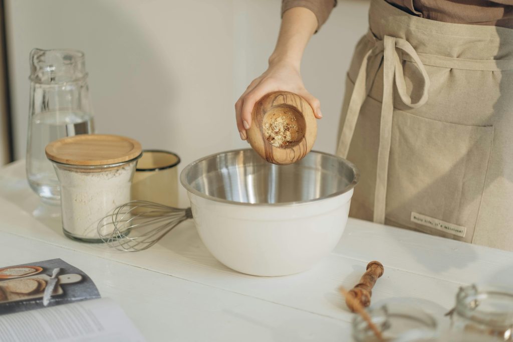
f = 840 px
Q1. Let's figure out how wide the metal whisk is. Measure in centimetres.
A1. approximately 6.9 cm

Q2. Could you tell me the width of the glass jar at (55, 111)? Measure in centimetres.
A2. approximately 9.7 cm

Q3. How broad is the glass jar with lid at (91, 179)? Measure in centimetres.
A3. approximately 12.1 cm

Q4. If I'm looking through this camera, how far away is the glass jar at (55, 111)? Measure in centimetres.
A4. approximately 128.8 cm

